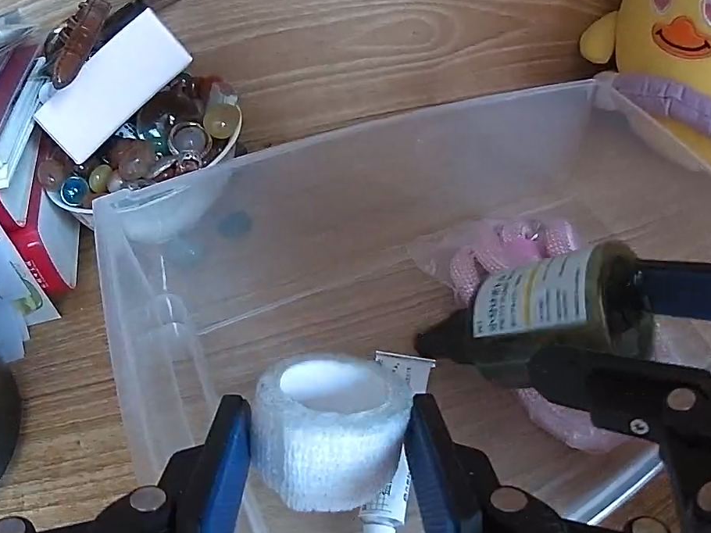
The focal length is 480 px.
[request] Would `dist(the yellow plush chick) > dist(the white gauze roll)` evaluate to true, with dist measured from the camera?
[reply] yes
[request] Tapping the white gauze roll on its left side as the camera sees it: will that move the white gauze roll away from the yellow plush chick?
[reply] no
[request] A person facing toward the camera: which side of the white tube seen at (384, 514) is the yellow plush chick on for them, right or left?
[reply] left
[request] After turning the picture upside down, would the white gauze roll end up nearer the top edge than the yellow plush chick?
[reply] yes
